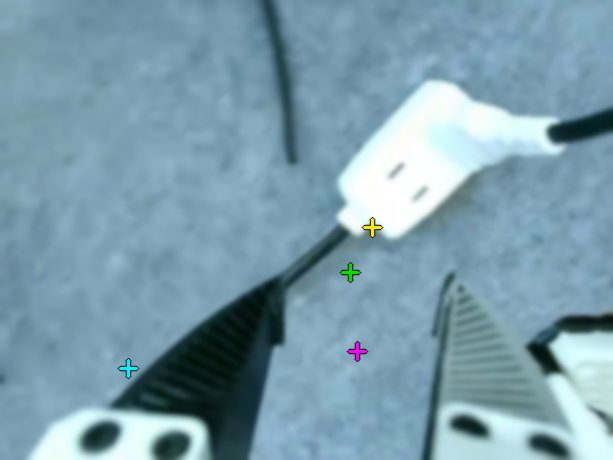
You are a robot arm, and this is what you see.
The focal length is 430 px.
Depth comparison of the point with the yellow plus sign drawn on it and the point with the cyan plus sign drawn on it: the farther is the point with the cyan plus sign drawn on it.
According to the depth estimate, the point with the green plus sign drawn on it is 0.179 m from the camera.
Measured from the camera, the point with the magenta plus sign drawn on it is 0.198 m away.
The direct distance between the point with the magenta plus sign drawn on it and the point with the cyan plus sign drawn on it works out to 0.106 m.
